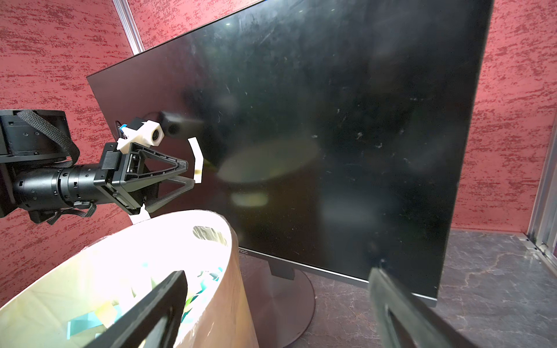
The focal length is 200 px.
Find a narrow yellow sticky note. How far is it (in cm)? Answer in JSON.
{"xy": [197, 160], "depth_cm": 34.5}
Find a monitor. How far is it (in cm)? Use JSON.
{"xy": [331, 120], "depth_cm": 22.5}
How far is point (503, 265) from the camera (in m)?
0.429
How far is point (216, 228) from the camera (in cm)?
30.6
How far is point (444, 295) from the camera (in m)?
0.403
